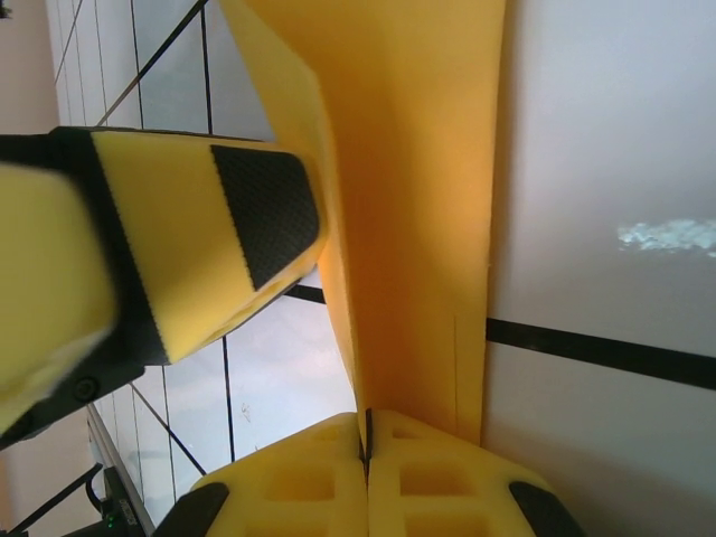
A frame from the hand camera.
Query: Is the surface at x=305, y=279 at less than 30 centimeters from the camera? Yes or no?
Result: Yes
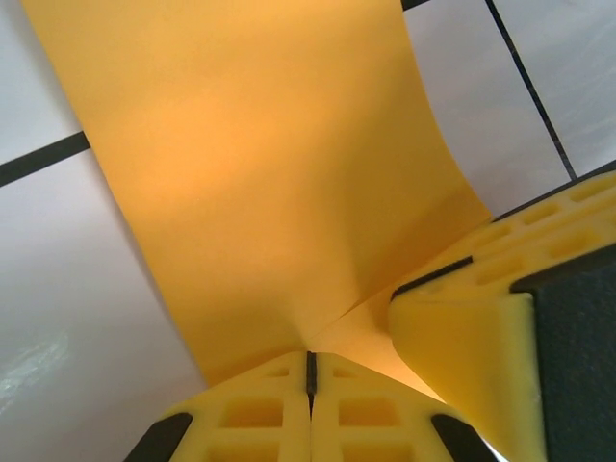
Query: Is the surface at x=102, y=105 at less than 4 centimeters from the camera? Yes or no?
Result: No
